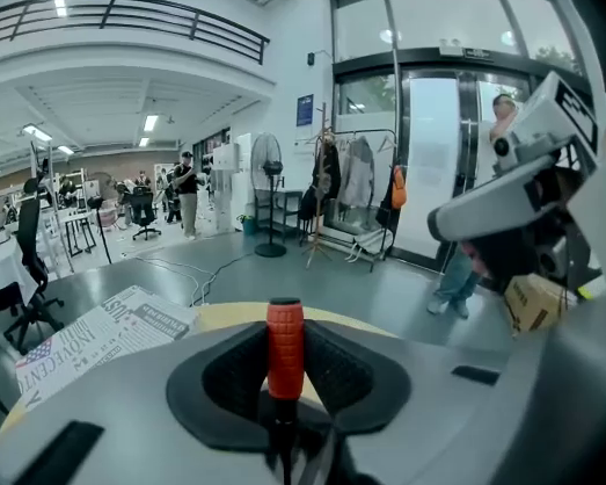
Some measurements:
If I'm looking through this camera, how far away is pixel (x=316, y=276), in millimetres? 1719
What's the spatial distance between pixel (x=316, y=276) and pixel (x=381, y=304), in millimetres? 652
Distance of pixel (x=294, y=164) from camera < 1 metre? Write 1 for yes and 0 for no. 0
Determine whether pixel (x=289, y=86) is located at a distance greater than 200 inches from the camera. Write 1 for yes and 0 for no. 0
